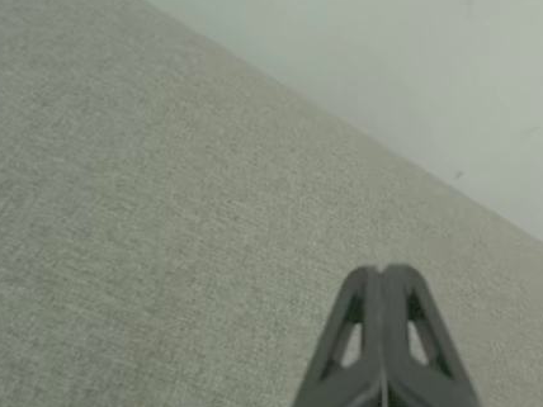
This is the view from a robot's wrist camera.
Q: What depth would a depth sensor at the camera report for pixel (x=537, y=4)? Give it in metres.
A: 0.521 m
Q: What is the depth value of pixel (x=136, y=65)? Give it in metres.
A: 0.296 m
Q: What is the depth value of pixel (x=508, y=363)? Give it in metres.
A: 0.255 m
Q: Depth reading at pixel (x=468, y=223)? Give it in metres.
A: 0.339 m
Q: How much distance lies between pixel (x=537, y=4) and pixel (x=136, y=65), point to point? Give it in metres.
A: 0.389 m
